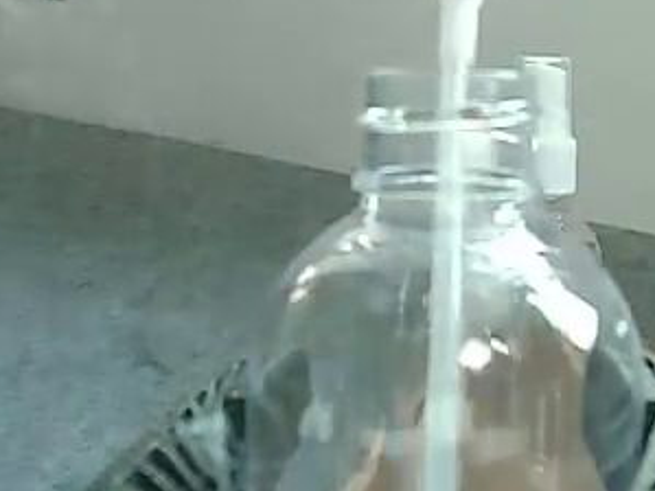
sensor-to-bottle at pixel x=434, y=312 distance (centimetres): 9.5
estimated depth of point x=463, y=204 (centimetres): 9.7
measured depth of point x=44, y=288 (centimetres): 48.1
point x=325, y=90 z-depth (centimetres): 55.9
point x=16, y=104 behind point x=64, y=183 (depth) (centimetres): 11.0
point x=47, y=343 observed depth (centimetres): 44.0
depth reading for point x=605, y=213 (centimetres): 49.6
